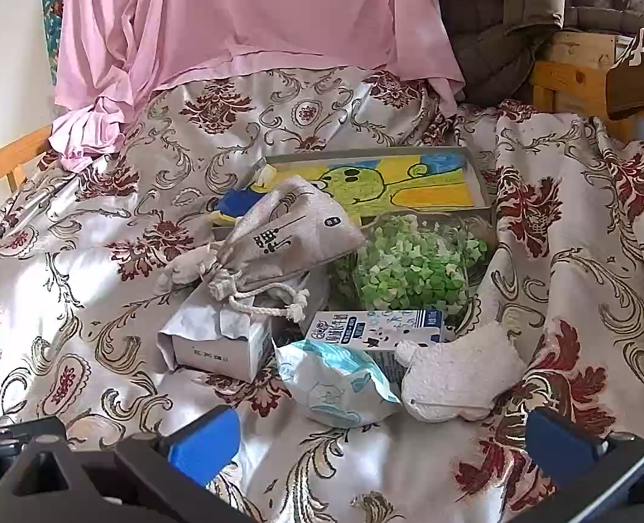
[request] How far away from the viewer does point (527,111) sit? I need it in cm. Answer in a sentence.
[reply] Point (527,111) is at a depth of 67.5 cm.
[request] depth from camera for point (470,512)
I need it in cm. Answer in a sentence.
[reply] The camera is separated from point (470,512) by 19.1 cm.
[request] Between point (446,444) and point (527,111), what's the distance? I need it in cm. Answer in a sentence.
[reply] The Euclidean distance from point (446,444) to point (527,111) measures 61.6 cm.
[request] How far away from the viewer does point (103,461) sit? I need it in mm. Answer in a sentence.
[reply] The distance from the camera to point (103,461) is 78 mm.
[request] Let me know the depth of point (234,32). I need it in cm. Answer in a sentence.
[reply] Point (234,32) is at a depth of 107.5 cm.
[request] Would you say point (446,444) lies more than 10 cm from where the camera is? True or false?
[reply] True.
